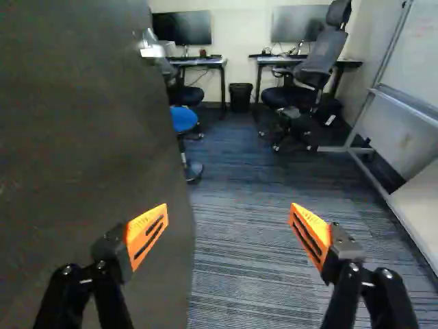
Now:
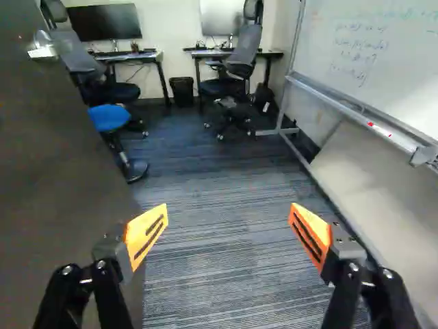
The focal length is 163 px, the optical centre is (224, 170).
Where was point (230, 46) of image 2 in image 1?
[298, 53]
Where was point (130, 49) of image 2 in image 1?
[198, 54]
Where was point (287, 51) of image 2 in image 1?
[368, 60]
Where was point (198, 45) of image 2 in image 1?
[264, 52]
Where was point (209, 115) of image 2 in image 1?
[263, 123]
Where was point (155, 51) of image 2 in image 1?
[220, 57]
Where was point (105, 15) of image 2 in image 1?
[181, 21]
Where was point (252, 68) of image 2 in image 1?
[328, 77]
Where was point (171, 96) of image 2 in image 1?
[228, 101]
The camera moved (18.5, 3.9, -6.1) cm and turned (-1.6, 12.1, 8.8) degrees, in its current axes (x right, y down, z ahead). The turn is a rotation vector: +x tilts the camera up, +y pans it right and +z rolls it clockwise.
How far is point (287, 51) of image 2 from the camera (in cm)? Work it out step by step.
Same point in image 1: (368, 60)
Lens distortion: too large to triangulate
Estimated depth ≈ 205.0 cm
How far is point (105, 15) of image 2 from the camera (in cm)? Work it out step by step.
Same point in image 1: (181, 21)
Lens distortion: too large to triangulate
Estimated depth ≈ 192.4 cm
